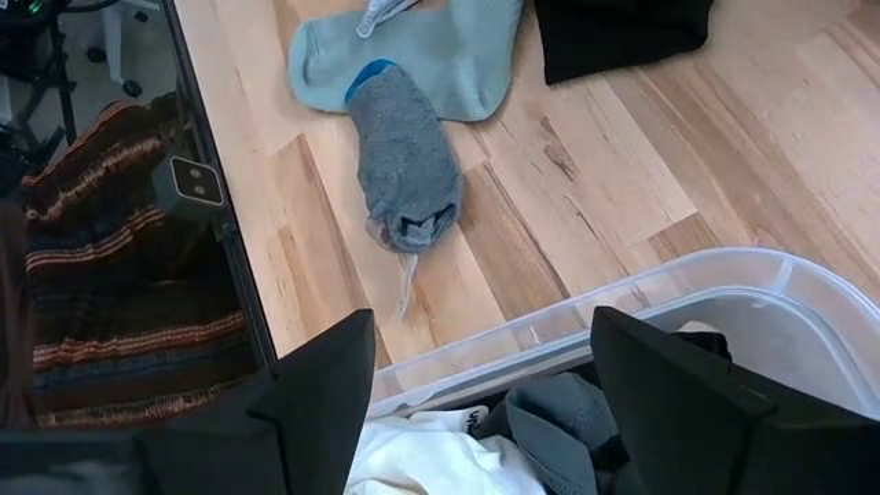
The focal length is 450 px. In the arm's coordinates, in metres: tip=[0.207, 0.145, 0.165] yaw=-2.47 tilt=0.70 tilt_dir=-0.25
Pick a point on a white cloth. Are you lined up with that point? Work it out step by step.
White cloth: at (420, 455)
Spot straight below the gripper: (603, 325)
Error right in the image ≈ -0.049 m
Error up in the image ≈ -0.048 m
Image right, in the arm's axes = (cos(yaw), sin(yaw)) = (cos(-2.47), sin(-2.47)) = (-0.783, -0.622)
Image up, in the arm's axes = (-sin(yaw), cos(yaw)) = (0.622, -0.783)
Move = error right × image right + error up × image up = -0.049 × (-0.783, -0.622) + (-0.048) × (0.622, -0.783) = (0.009, 0.068) m
Goal = tip + move = (0.207, 0.145) + (0.009, 0.068) = (0.216, 0.213) m
Distance to move = √(0.009² + 0.068²) = 0.069 m
Lined up (within 0.02 m)? 0.069 ≥ 0.02, so no
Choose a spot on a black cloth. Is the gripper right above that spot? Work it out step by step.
Black cloth: at (602, 35)
Spot straight below the gripper: (603, 325)
Error right in the image ≈ 0.012 m
Error up in the image ≈ 0.178 m
Image right, in the arm's axes = (cos(yaw), sin(yaw)) = (cos(-2.47), sin(-2.47)) = (-0.783, -0.622)
Image up, in the arm's axes = (-sin(yaw), cos(yaw)) = (0.622, -0.783)
Move = error right × image right + error up × image up = 0.012 × (-0.783, -0.622) + 0.178 × (0.622, -0.783) = (0.101, -0.147) m
Goal = tip + move = (0.207, 0.145) + (0.101, -0.147) = (0.308, -0.002) m
Distance to move = √(0.101² + (-0.147)²) = 0.178 m
Lined up (within 0.02 m)? 0.178 ≥ 0.02, so no
